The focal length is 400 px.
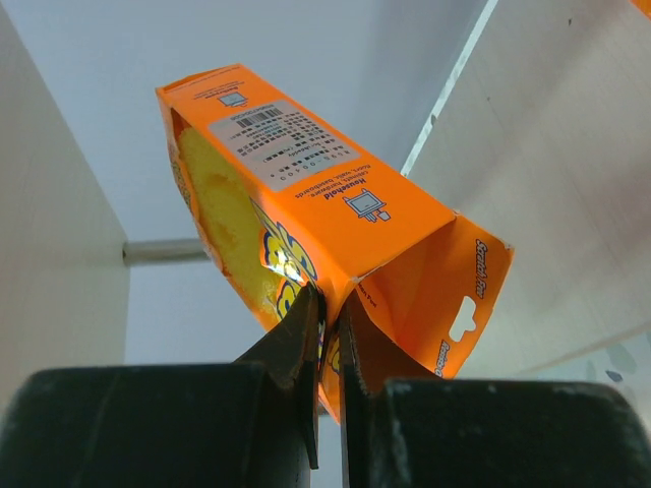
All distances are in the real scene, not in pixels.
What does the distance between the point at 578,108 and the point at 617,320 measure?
0.326ft

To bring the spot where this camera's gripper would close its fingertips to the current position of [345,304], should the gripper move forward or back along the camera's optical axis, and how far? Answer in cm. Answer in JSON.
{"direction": "back", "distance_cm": 2.9}

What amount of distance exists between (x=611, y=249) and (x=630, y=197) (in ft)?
0.08

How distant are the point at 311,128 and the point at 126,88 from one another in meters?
0.34

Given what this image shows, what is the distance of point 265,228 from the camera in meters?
0.14

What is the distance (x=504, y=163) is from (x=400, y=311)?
0.443 ft

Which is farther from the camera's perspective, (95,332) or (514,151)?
(95,332)

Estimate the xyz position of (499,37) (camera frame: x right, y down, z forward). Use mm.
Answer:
(100, -128, 238)

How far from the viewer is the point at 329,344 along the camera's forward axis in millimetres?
121

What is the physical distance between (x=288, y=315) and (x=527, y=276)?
0.17m

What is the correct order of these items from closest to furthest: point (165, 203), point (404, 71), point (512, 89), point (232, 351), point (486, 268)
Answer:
point (486, 268), point (512, 89), point (404, 71), point (165, 203), point (232, 351)

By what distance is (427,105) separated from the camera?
0.46m

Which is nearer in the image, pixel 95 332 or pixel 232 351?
pixel 95 332

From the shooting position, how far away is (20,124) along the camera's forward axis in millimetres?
211

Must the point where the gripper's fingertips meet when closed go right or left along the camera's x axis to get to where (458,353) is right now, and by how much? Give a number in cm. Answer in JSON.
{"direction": "right", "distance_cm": 4.7}

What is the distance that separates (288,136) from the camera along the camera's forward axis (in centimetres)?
14.7

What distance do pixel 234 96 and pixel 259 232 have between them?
2.28 inches

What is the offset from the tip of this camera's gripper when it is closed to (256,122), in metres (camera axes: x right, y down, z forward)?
(-0.028, -0.067, 0.003)

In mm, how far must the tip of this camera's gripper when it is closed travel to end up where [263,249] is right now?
33

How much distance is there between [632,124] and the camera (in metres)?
0.16

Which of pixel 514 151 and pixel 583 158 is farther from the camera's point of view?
pixel 514 151

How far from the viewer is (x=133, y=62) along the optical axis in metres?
0.38

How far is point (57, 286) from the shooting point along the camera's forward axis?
0.804 feet

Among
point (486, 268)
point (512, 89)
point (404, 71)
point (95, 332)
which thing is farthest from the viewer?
point (404, 71)

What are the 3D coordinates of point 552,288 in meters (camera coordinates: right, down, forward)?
(0.116, 0.020, 0.210)

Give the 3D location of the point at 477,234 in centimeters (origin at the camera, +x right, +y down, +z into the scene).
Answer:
(4.4, -0.5, 12.3)

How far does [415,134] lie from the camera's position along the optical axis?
52.5 centimetres
